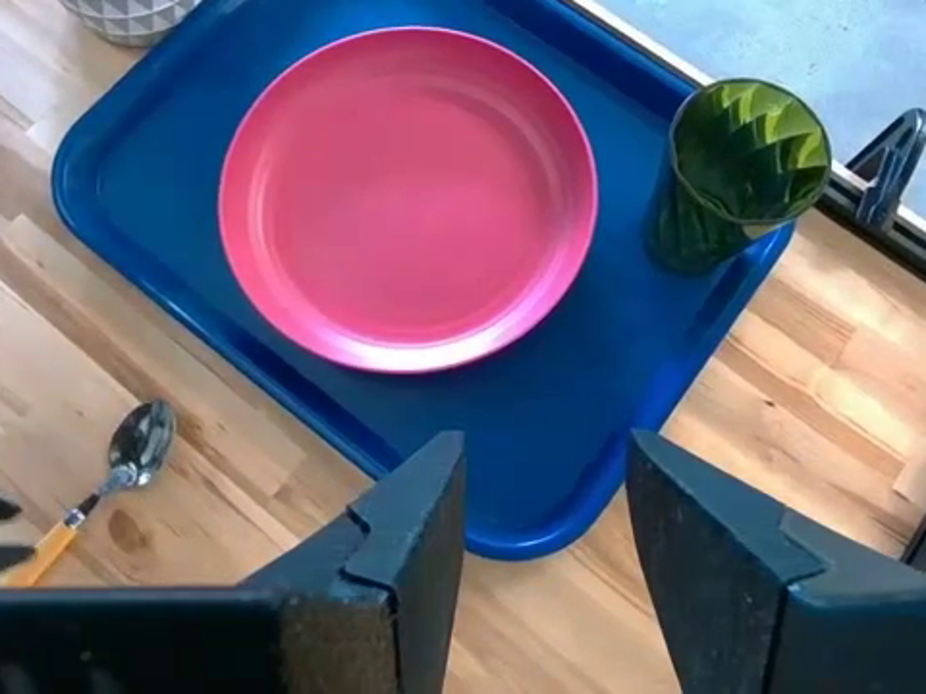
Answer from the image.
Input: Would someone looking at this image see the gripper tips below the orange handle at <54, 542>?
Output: No.
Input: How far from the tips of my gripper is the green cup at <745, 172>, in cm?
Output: I'd put it at 35.8 centimeters.
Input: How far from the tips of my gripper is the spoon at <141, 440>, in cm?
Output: I'd put it at 38.5 centimeters.
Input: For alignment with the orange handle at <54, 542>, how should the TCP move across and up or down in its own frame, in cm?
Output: The gripper should go 29.2 centimeters to the left and 20.0 centimeters down.
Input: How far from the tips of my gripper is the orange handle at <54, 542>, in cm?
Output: I'd put it at 42.3 centimeters.
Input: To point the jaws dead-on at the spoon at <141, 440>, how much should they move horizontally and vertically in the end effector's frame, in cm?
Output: To line the gripper up with the spoon at <141, 440> in its own frame, it should move 24.2 centimeters to the left and 14.3 centimeters down.
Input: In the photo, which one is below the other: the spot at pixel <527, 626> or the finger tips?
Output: The spot at pixel <527, 626> appears below the finger tips in the photo.
